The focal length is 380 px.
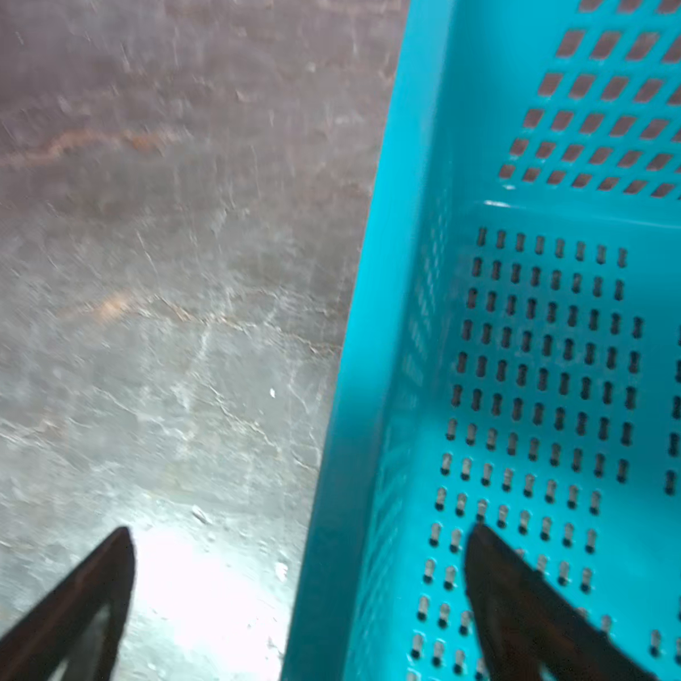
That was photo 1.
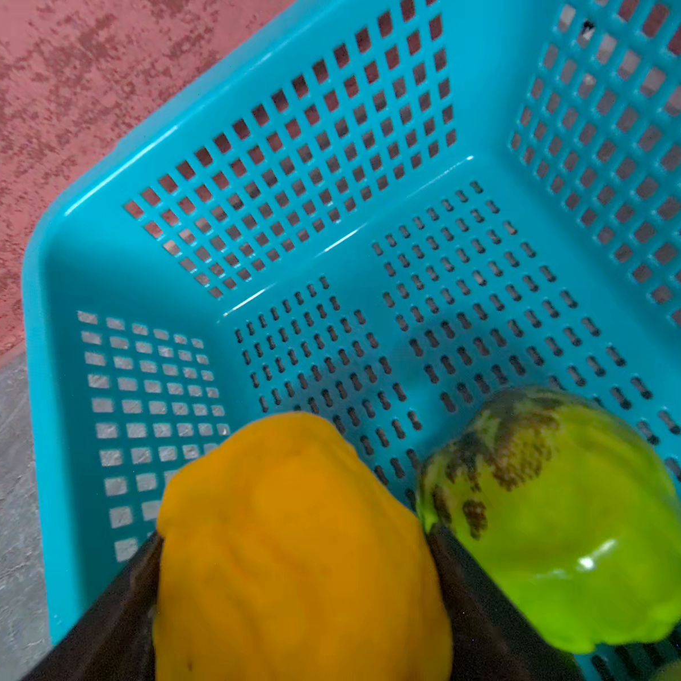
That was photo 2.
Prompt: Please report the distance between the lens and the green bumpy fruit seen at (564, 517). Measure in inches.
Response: 4 inches

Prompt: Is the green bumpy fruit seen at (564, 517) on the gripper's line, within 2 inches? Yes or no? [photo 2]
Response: No

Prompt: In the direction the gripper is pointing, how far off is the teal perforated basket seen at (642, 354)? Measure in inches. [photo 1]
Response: 3 inches

